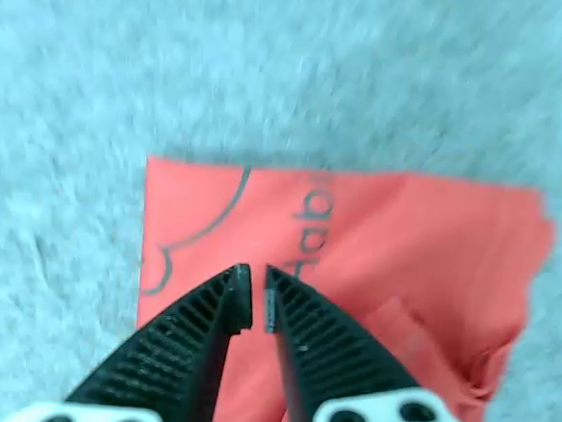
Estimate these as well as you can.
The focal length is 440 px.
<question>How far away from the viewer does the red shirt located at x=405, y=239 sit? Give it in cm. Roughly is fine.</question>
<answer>around 18 centimetres</answer>
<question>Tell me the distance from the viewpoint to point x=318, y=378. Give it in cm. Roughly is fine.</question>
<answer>around 9 centimetres</answer>
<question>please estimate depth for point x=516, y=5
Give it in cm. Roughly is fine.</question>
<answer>around 18 centimetres</answer>
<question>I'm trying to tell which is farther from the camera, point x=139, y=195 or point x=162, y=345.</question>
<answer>point x=139, y=195</answer>
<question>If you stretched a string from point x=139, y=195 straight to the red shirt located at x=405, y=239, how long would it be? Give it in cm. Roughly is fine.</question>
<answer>around 11 centimetres</answer>
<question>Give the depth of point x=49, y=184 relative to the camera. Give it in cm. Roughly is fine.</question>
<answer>around 18 centimetres</answer>
